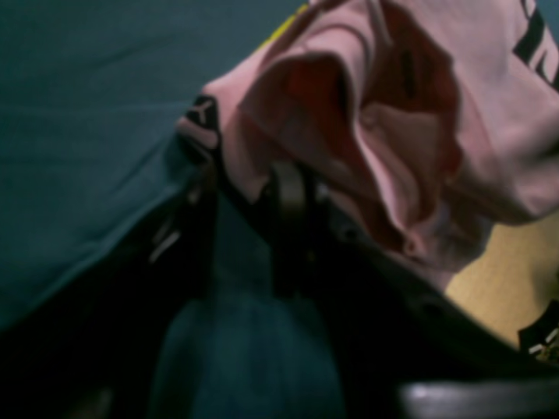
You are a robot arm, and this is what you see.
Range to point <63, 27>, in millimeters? about 136 millimeters
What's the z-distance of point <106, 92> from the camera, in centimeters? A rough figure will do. about 14 centimeters
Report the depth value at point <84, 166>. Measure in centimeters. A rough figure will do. about 13 centimeters
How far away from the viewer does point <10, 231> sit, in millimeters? about 120 millimeters
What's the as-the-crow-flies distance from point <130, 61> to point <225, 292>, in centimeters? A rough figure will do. about 12 centimeters
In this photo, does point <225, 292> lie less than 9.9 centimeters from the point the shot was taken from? no
